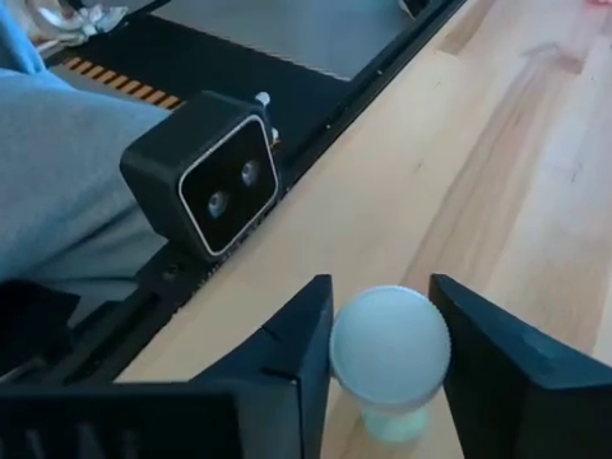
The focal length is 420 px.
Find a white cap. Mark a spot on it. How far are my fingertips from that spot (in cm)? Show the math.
Where the fingertips would meet: pixel (394, 301), depth ≈ 10.9 cm
White cap: pixel (389, 342), depth ≈ 8.8 cm
Ahead = object depth − fingertip depth = 8.8 − 10.9 = -2.1 cm
Right of the fingertips ≈ -0.3 cm
Down from the fingertips ≈ 0.5 cm
Distance = √(ahead² + right² + down²) = √((-2.1)² + (-0.3)² + 0.5²) = 2.2 cm
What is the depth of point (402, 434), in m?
0.131
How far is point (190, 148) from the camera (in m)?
0.131
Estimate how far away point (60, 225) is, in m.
0.342
